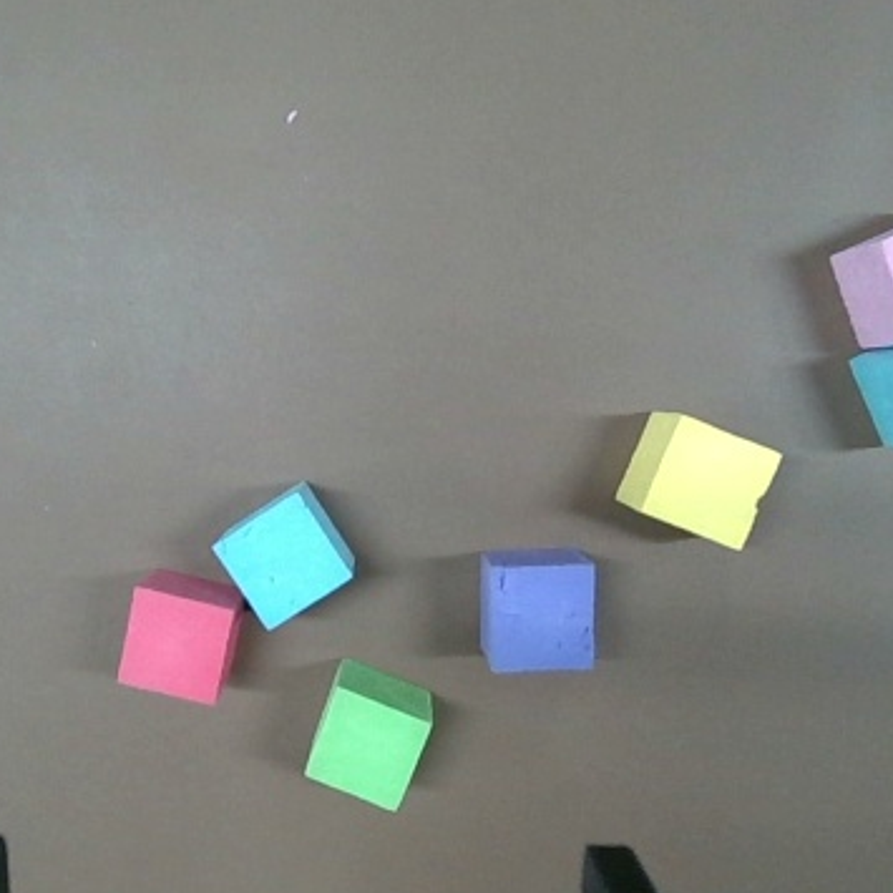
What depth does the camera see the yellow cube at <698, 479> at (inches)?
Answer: around 21.5 in
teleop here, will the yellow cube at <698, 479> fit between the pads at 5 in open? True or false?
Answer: true
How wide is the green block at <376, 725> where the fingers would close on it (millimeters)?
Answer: around 61 mm
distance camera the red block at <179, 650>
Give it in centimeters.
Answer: around 56.8 cm
